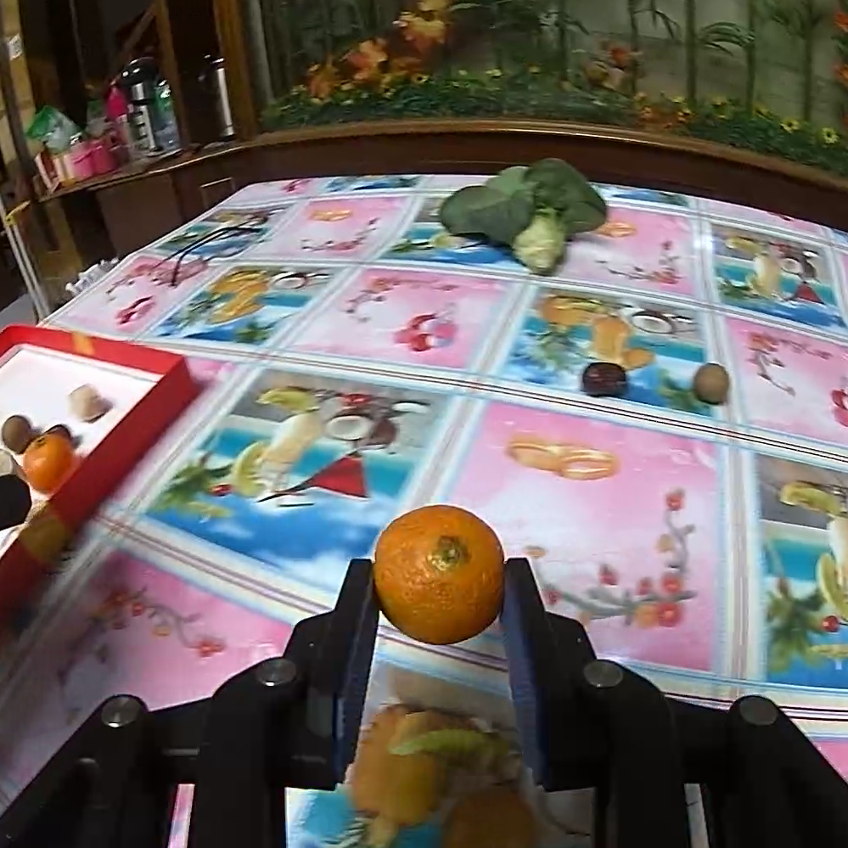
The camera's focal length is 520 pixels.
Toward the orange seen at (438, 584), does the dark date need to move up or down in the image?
Down.
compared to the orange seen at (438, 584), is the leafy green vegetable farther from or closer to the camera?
Farther.
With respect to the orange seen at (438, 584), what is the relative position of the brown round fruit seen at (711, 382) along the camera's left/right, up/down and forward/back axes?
5.9 in right, 2.4 in up, 6.1 in forward.
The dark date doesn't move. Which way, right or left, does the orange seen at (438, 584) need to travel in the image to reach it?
Right.
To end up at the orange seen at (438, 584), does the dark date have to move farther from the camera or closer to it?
Closer.
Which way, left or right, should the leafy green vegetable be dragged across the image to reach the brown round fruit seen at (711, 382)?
Right.
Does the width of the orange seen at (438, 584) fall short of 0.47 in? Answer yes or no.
No.
